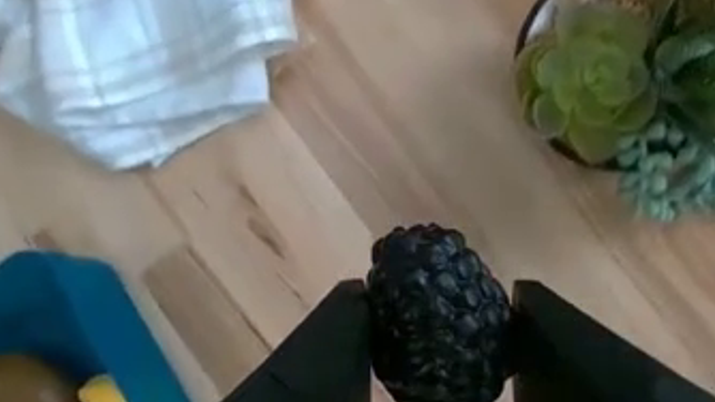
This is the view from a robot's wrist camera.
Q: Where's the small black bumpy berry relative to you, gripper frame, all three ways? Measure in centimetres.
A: 0 cm to the left, 1 cm up, 1 cm back.
